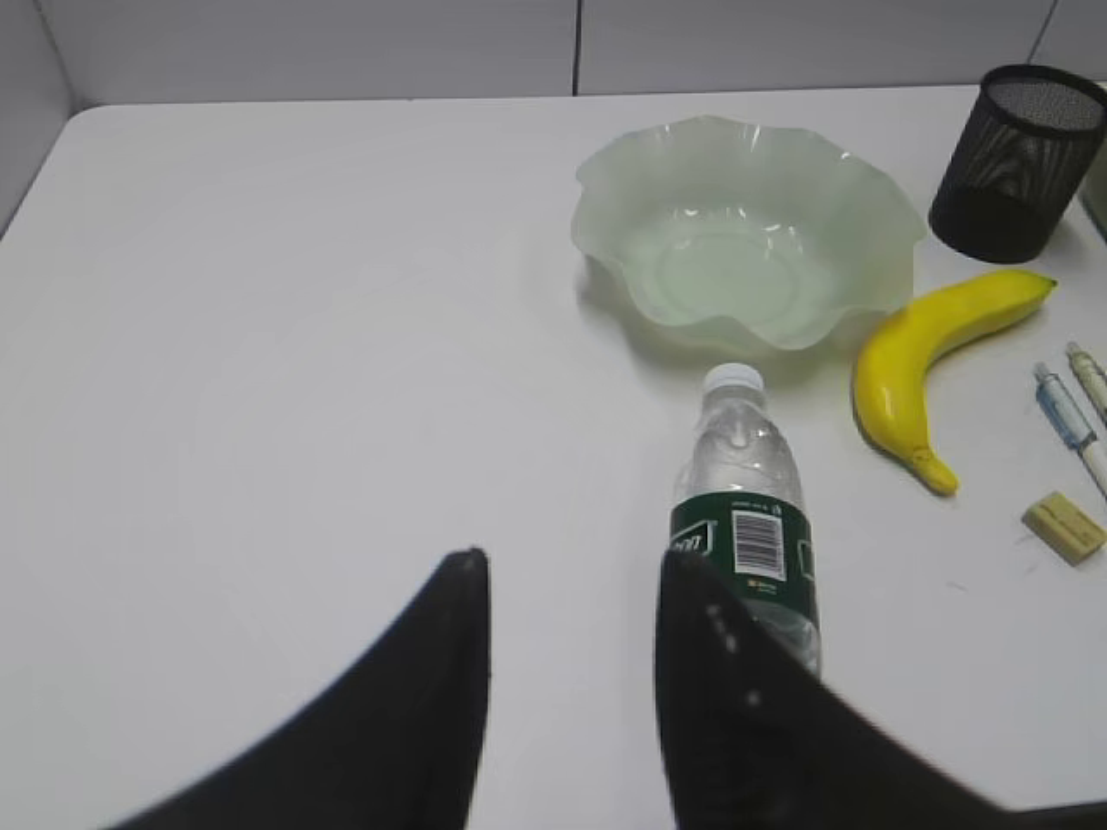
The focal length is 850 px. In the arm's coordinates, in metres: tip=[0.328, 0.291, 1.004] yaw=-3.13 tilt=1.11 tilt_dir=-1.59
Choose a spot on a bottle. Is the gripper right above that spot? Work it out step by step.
Bottle: pixel (748, 519)
Going straight down, the gripper lands: below the picture
Gap right in the picture: about 0.088 m
Gap up in the picture: about 0.142 m
Picture right, in the arm's axes = (cos(yaw), sin(yaw)) = (cos(-3.13), sin(-3.13)) = (-1.000, -0.012)
Picture up, in the arm's axes = (-sin(yaw), cos(yaw)) = (0.012, -1.000)
Move = gap right * picture right + gap up * picture up = 0.088 * (-1.000, -0.012) + 0.142 * (0.012, -1.000) = (-0.086, -0.143) m
Target = tip + move = (0.328, 0.291) + (-0.086, -0.143) = (0.242, 0.148) m
Distance to move = sqrt((-0.086)^2 + (-0.143)^2) = 0.167 m
Lined up (within 0.02 m)? 0.167 >= 0.02, so no
